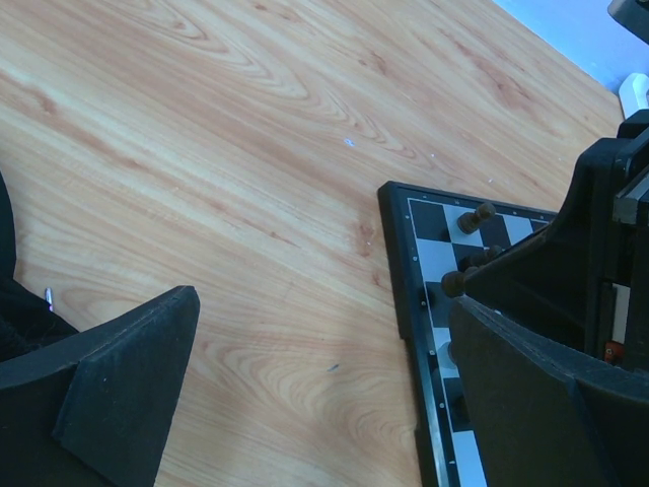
The gripper needs to line up with the chessboard at pixel (x=428, y=244); what side-to-side move does that take? Roughly is fine.

72 mm to the right

would 70 mm of forward travel leave the gripper short of the chessboard at pixel (x=428, y=244)
Write 1 for yes and 0 for no.

1

